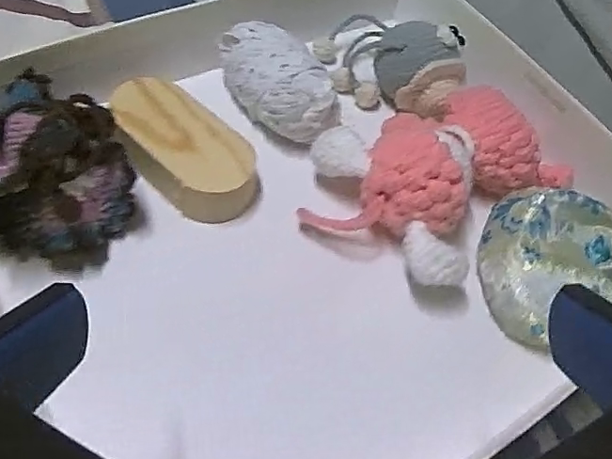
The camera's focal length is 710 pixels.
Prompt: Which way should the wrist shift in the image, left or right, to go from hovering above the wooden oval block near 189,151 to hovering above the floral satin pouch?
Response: right

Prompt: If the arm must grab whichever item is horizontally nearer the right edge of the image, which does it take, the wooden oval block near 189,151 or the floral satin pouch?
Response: the floral satin pouch

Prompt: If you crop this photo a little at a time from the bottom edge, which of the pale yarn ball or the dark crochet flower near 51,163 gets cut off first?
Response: the dark crochet flower

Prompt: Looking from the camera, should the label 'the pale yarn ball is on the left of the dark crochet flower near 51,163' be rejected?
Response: yes

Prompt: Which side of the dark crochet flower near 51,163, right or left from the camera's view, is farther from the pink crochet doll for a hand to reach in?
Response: left

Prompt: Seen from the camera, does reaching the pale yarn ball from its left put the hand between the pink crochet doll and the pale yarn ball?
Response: no

